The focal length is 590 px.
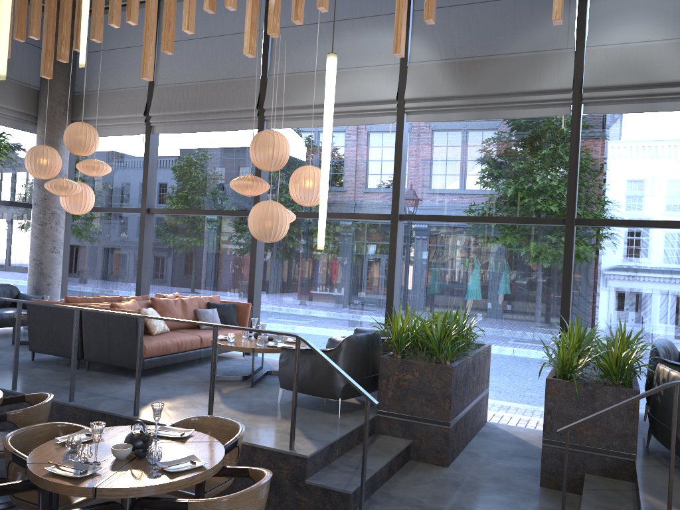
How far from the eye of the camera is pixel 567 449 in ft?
11.8

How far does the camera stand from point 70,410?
525 centimetres

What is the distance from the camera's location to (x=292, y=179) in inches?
267

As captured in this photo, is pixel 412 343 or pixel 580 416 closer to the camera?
pixel 580 416

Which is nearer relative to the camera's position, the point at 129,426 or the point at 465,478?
the point at 129,426

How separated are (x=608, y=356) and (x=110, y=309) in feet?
16.3

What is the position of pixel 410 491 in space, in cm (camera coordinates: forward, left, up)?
(462, -55, -185)

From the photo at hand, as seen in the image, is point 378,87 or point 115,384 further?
point 378,87

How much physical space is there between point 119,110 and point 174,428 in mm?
6875

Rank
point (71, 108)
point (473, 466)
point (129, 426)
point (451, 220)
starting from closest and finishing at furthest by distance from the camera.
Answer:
point (129, 426)
point (473, 466)
point (451, 220)
point (71, 108)

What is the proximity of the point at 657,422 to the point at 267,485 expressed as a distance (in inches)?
124

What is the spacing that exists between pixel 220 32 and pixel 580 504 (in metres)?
7.56

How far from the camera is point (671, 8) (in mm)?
6219

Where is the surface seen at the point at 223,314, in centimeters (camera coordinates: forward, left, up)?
(799, 158, -81)

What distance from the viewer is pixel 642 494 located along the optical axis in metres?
3.87

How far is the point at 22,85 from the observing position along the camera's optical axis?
9426mm

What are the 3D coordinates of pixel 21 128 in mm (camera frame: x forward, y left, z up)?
(9481, 5126, 2037)

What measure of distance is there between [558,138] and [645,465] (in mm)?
3770

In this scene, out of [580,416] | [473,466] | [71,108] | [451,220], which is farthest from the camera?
[71,108]

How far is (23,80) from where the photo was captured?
9.45 metres

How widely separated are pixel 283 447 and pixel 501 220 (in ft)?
12.7

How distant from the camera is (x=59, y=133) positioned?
9487 mm

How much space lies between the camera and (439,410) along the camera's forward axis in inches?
207
